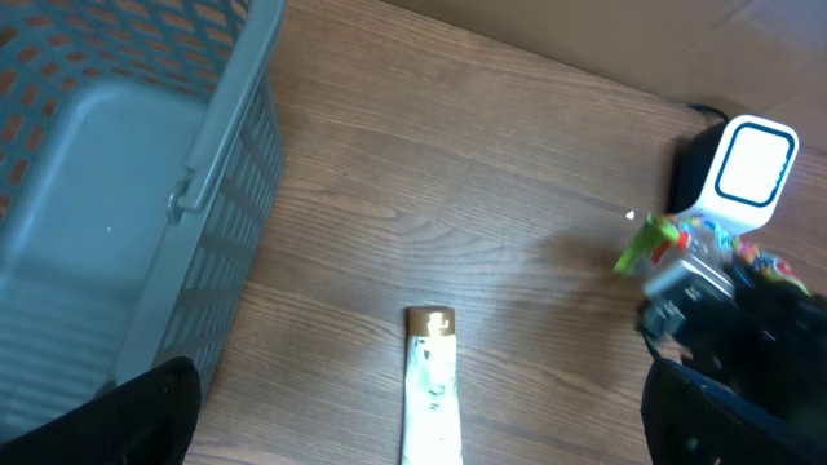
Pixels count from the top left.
1. Tell me the sideways distance I'd have to cover to line up with the gold cap. In metres, please.
right: 0.014 meters
2. How far forward is the gold cap, measured from the fingertips along where the gripper points (metres)?
about 0.278 meters
